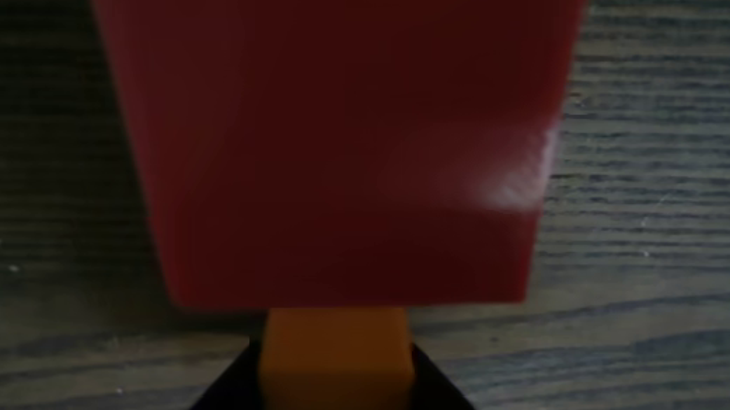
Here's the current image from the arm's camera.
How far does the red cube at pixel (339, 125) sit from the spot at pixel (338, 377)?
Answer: Approximately 42 mm.
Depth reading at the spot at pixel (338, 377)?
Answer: It's roughly 73 mm from the lens.
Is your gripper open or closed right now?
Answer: I can't tell from this view, because not enough of the gripper is visible to judge.
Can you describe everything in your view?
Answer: A large, smooth, dark red block fills much of the view, with a patch of light reflecting off its right side. Behind it is a dark surface with a wood-grain pattern. At the bottom edge there is a blurry orange piece with black parts on both sides, which looks like part of my gripper.
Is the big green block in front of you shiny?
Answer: The big block is red rather than green, and it does have a shiny patch on it.
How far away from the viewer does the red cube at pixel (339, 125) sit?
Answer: Roughly 54 mm from the viewpoint.
